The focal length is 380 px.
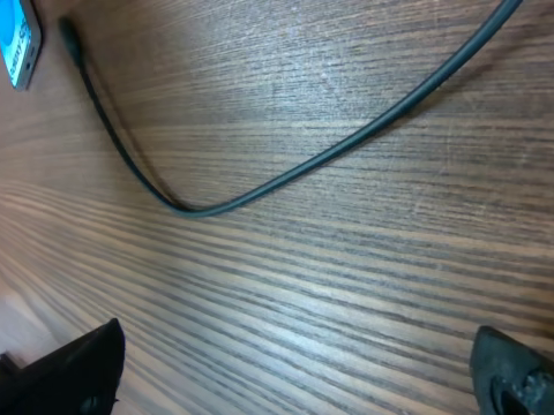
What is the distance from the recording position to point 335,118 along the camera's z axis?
0.13 metres

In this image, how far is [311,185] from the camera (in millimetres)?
138

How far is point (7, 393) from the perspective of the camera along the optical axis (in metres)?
0.06

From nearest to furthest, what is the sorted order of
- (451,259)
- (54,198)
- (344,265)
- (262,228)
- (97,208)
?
(451,259)
(344,265)
(262,228)
(97,208)
(54,198)

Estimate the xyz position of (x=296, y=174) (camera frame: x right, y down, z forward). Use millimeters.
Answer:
(7, -12, 141)

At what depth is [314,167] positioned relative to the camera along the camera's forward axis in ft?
0.45

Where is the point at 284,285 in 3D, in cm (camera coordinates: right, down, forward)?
(0.3, 3.2, 15.4)

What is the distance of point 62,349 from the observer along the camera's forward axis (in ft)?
0.26

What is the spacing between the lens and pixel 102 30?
0.733 feet

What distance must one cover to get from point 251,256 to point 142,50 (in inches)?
4.88

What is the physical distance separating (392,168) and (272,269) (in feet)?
0.22

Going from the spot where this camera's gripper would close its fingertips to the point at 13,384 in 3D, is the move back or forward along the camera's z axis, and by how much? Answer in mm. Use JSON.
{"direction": "back", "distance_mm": 29}

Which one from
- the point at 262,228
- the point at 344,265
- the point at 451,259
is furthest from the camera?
the point at 262,228

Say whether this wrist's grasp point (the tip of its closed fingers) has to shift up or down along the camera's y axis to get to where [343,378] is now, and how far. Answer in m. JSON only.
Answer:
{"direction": "down", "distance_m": 0.031}

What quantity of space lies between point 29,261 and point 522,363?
16.75 inches

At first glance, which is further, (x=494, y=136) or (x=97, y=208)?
(x=97, y=208)

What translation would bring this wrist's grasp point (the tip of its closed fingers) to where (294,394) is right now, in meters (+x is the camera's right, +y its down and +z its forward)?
(0.003, 0.046, 0.065)

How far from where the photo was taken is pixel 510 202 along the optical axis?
0.313 ft

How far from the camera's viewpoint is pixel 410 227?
11.5 cm

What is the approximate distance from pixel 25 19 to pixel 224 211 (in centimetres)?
22.5

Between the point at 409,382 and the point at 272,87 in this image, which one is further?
the point at 272,87

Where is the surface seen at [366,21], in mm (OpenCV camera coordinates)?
(28, -58, 115)

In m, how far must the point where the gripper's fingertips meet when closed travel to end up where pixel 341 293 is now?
0.04

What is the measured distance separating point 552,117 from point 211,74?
0.13 m

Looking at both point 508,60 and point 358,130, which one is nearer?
point 508,60

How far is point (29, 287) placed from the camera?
0.39 metres

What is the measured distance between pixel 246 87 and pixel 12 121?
0.31 meters
